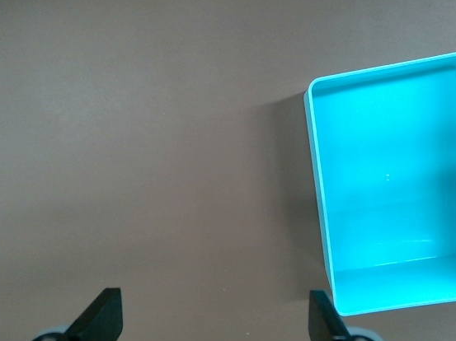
Find the gripper-frame vertical offset from the pointing axis to the teal bin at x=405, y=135. [cm] 9.2 cm up
What side-to-side motion aligns the claw with the teal bin (cm)? 26.4 cm right
What's the depth to the teal bin (cm)? 47.8 cm
